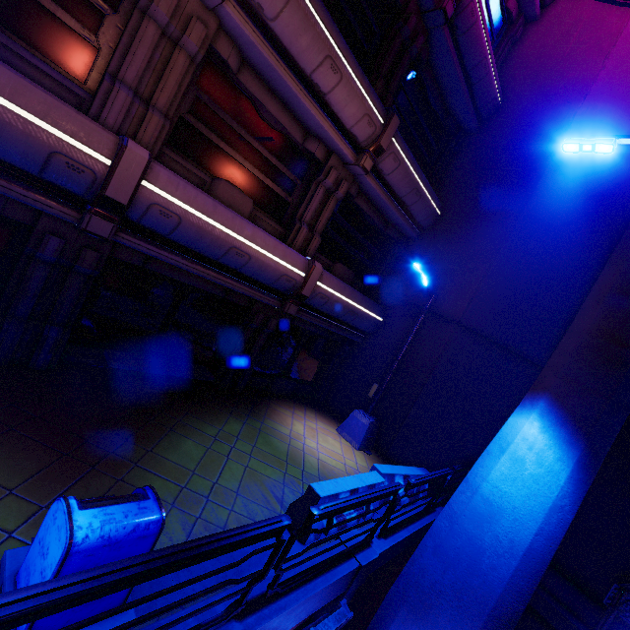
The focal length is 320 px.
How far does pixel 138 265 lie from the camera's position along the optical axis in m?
7.07

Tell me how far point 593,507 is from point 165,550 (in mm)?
11514

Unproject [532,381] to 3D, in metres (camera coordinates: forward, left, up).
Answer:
(10.74, -7.40, -2.27)

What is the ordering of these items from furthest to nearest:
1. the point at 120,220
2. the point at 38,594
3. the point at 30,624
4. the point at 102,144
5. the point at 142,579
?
1. the point at 120,220
2. the point at 102,144
3. the point at 30,624
4. the point at 142,579
5. the point at 38,594

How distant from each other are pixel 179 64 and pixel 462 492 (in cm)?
962

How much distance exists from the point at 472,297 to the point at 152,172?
391 inches

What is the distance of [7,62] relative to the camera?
4797mm

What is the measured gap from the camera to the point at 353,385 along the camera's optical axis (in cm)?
1262

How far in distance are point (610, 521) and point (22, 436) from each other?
13468mm

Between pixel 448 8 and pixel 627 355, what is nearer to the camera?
pixel 627 355

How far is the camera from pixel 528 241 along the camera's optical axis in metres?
10.6

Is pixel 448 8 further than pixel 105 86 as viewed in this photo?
Yes

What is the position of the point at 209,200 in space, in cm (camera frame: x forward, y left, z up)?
(661, 222, 241)

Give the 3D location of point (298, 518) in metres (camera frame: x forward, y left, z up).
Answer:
(5.54, 0.29, -3.57)

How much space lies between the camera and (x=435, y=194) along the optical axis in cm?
1184

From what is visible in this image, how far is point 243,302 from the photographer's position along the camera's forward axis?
9.11m

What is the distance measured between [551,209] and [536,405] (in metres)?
7.43

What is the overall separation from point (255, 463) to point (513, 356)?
912 cm

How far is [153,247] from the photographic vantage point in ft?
21.1

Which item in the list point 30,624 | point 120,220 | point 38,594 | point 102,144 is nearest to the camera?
point 38,594

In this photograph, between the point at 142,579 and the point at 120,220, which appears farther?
the point at 120,220

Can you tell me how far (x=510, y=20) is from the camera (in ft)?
39.9

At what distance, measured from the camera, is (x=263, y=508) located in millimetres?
5754
